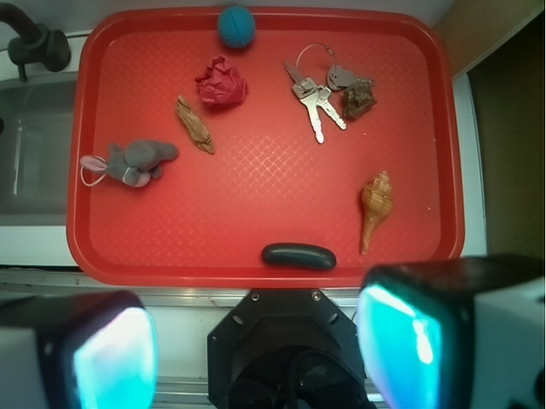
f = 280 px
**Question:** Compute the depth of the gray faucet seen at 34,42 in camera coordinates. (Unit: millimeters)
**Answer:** roughly 269 millimetres

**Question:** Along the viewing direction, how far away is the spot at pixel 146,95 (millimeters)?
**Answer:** roughly 299 millimetres

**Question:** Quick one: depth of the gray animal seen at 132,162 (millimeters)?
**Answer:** roughly 261 millimetres

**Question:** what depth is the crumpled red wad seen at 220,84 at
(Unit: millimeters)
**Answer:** roughly 261 millimetres

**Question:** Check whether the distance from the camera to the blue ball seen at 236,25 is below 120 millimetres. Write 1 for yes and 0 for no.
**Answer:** 0

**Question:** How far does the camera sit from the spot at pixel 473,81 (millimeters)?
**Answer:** roughly 297 millimetres

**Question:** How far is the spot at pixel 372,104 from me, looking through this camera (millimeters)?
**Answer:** roughly 290 millimetres

